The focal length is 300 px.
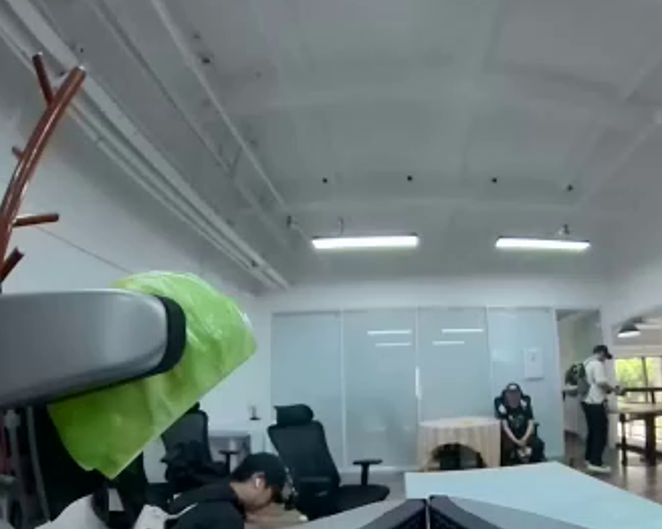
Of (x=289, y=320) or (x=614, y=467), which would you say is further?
(x=289, y=320)

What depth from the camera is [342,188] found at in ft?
13.024

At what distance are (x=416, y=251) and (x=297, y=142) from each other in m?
2.196

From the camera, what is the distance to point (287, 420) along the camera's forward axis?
208.7 cm

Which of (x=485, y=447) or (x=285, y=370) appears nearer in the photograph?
(x=485, y=447)

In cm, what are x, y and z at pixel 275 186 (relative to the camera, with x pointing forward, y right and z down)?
(408.8, -70.4, -97.1)

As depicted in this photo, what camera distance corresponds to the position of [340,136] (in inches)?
126.81

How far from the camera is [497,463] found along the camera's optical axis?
7.821ft

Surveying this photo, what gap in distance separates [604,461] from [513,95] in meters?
4.295

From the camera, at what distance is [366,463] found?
6.182ft

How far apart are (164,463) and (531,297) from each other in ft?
15.373

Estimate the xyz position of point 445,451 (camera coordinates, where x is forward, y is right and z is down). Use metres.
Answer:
(2.974, 1.247, 2.192)

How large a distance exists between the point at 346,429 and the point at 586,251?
4.593 meters

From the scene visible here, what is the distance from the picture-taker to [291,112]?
300.1 centimetres

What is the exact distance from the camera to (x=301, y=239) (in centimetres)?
460.7

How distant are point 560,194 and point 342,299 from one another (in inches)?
130.09

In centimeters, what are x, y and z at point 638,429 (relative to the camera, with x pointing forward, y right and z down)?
(245.5, 434.0, 220.0)

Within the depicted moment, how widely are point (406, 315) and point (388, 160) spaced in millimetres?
2023

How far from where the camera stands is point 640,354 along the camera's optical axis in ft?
10.621

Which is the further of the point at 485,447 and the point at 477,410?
the point at 477,410

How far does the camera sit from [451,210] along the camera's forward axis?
3878 millimetres
